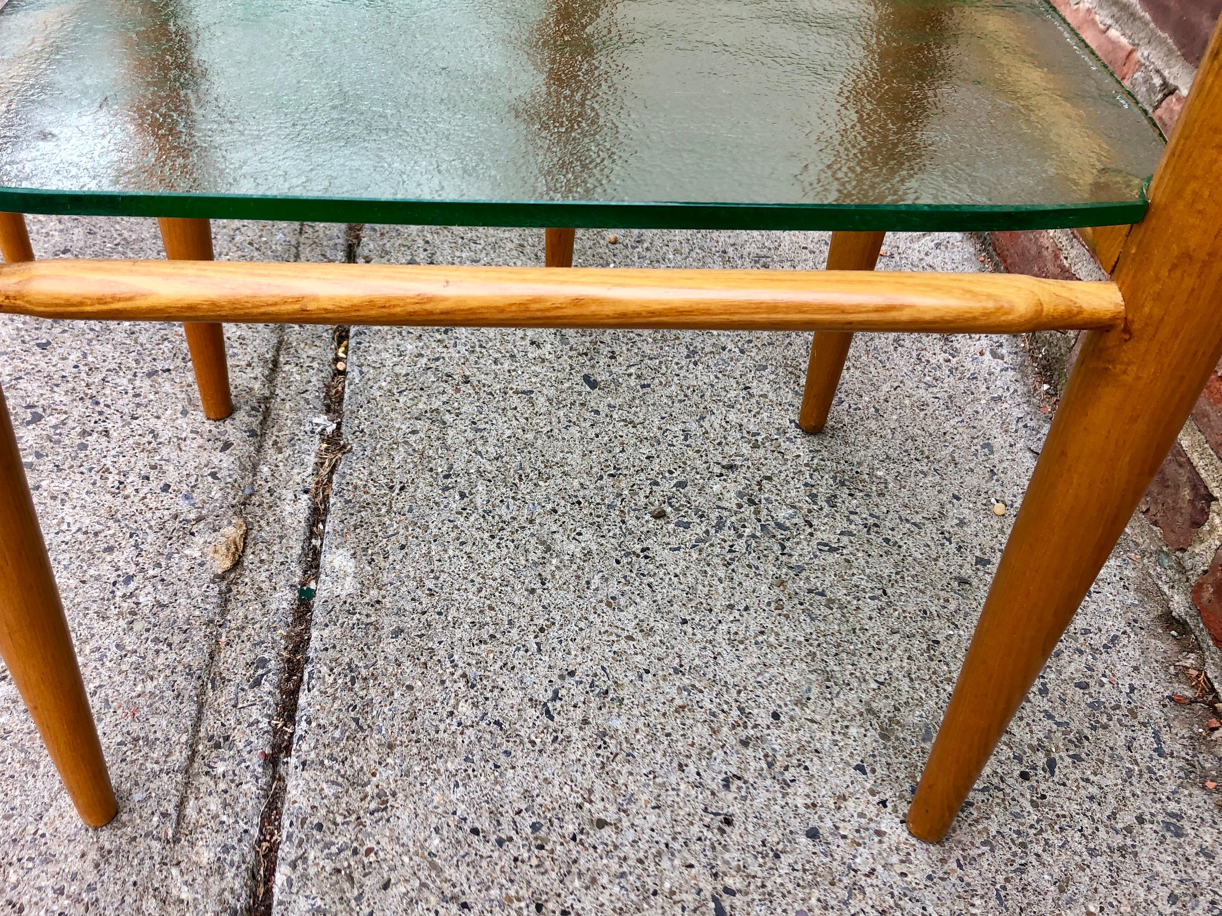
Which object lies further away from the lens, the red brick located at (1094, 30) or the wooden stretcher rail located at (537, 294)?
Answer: red brick
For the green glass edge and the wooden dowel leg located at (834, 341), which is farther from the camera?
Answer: wooden dowel leg
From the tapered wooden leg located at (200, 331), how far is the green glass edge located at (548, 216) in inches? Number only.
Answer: 12.8
